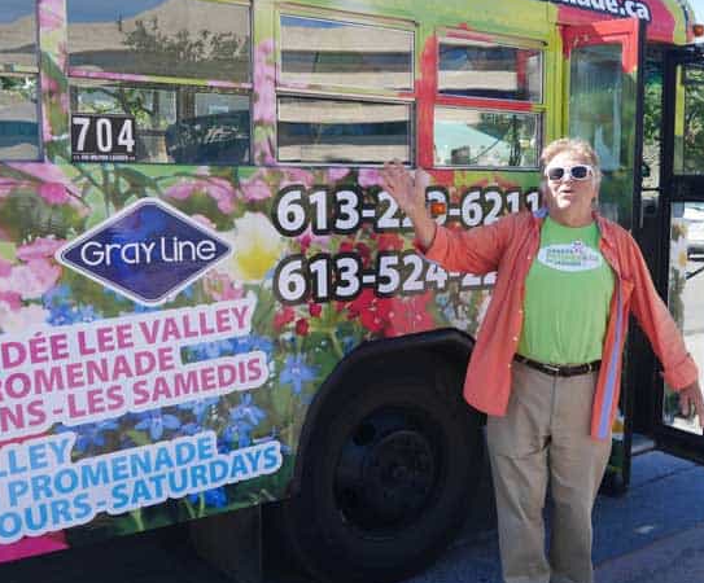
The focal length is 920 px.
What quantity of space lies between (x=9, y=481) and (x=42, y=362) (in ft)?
1.30

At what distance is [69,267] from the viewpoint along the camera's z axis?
3.02 m

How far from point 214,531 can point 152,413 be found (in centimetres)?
101

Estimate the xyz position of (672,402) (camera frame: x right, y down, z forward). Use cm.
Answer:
(182, 63, 522)

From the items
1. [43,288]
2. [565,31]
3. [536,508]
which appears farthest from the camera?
[565,31]

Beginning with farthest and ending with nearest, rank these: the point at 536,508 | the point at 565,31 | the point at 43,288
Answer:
the point at 565,31 → the point at 536,508 → the point at 43,288

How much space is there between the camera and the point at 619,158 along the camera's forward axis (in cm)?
453

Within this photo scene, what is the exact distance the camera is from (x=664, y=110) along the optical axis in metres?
4.99

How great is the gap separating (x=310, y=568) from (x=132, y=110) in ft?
6.82

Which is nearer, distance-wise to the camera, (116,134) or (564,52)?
(116,134)

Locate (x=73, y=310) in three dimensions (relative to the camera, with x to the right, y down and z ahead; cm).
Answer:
(-93, 6, 304)

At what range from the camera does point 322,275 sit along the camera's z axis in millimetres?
3645

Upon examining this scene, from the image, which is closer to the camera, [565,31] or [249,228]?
[249,228]

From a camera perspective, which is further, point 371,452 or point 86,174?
point 371,452

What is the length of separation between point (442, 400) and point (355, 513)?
65 cm

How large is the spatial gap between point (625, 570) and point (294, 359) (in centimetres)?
196

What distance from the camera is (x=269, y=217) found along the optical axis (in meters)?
3.48

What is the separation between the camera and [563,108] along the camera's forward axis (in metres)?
4.48

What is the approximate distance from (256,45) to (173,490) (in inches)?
65.2

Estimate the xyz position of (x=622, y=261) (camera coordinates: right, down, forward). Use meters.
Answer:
(1.05, -0.12, 3.56)

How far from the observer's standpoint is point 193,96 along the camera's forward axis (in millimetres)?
3242

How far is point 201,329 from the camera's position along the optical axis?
3329 mm

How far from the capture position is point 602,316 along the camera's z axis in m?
3.52
